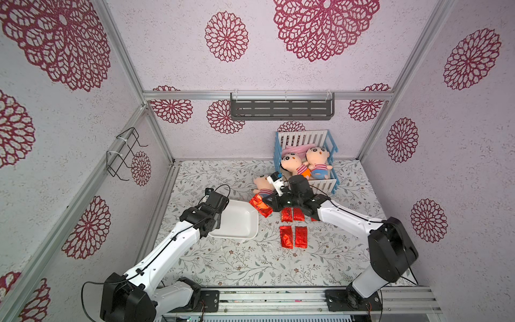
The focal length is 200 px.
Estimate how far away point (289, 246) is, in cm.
89.8
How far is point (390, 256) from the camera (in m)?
0.45
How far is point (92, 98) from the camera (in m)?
0.68
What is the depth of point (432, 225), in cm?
77.4
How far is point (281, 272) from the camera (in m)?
0.82
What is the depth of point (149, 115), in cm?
100.8
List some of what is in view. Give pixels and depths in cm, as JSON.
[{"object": "pink pillow in crib", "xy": [300, 150], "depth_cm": 113.6}, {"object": "plush doll blue pants crib", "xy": [318, 156], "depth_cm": 102.7}]
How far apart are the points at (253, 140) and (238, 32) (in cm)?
54.0
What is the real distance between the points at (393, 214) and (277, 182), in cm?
65.6
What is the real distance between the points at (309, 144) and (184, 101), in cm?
70.6
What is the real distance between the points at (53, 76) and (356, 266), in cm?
121.4
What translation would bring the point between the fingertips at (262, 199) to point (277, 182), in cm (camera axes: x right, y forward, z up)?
5.4, -7.7, 7.5
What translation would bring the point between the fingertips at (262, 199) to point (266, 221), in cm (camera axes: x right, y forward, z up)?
2.1, 12.5, -12.2
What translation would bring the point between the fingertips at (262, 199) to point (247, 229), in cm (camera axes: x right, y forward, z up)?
-6.7, 9.1, -15.1
